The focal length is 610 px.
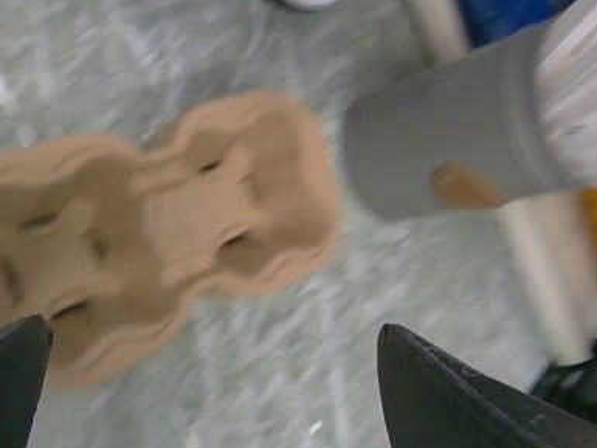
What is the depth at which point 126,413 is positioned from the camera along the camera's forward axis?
32.9cm

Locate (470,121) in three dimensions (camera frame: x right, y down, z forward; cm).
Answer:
(10.4, -6.2, 38.7)

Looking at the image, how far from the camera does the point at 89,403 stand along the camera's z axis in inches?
12.43

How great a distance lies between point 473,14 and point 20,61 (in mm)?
384

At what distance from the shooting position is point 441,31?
0.55 m

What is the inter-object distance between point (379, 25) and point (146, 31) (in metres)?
0.22

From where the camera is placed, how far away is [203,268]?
30.3 centimetres

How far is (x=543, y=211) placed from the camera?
2.017 ft

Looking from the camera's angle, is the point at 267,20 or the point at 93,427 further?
the point at 267,20

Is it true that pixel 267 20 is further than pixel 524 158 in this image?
Yes

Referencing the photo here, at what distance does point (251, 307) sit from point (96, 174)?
154mm

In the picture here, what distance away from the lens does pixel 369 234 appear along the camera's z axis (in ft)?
1.57

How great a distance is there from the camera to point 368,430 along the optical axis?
45.0 cm

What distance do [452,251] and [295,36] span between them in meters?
0.23

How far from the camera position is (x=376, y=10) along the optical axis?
0.52m

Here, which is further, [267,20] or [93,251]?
[267,20]

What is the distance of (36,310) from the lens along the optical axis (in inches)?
10.91

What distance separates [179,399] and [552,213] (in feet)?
1.43

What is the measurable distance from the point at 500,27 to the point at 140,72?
327 millimetres

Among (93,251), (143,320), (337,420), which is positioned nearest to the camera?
(143,320)

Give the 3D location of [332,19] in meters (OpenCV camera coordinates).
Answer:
(0.025, -0.158, 0.487)

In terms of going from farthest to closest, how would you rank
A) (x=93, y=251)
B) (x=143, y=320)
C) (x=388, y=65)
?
(x=388, y=65) > (x=93, y=251) > (x=143, y=320)

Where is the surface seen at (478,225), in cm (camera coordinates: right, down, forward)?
(16.3, 0.2, 57.7)
